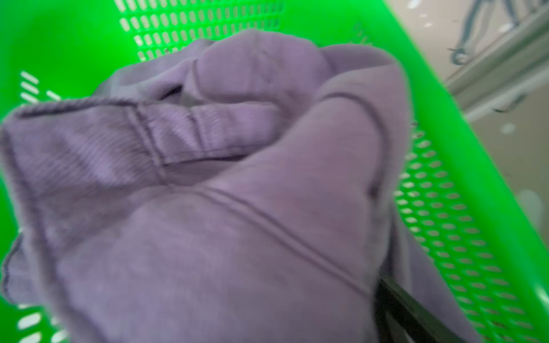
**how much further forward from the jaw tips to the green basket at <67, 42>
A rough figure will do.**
Approx. 9 cm

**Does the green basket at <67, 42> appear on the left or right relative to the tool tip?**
Left

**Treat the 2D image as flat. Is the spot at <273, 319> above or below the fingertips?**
Below

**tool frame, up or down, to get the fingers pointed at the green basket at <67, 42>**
Up

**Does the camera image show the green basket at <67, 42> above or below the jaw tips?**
Above

